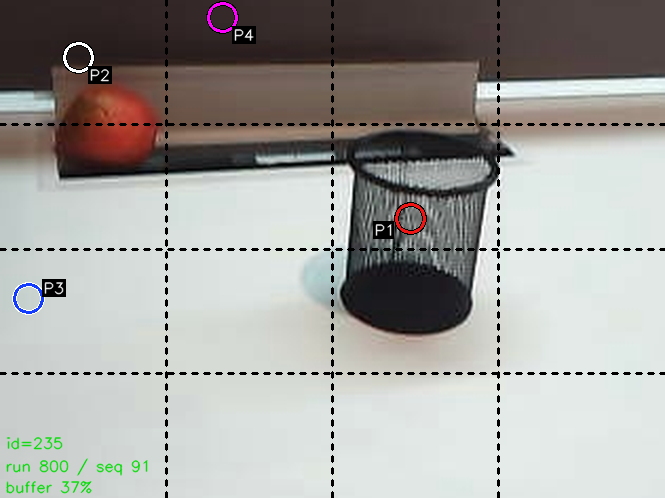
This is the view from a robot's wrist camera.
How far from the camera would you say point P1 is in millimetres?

541

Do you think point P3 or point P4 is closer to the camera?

point P3

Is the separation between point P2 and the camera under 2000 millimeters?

yes

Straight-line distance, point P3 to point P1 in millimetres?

230

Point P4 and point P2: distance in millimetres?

121

